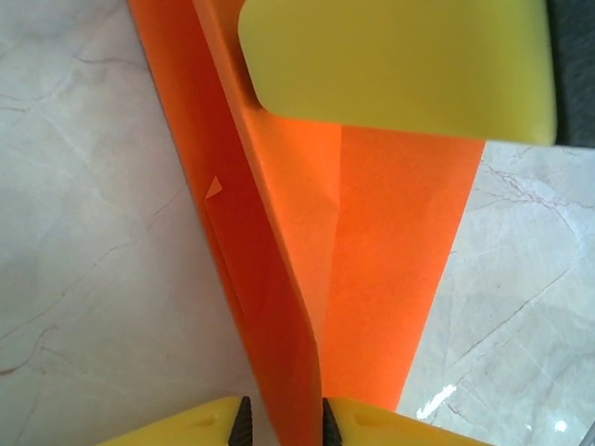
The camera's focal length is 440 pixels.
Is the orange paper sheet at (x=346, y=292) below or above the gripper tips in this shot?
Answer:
above
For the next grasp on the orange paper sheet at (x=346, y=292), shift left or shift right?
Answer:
right
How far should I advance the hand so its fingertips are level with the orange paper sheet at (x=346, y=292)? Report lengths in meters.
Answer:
0.032
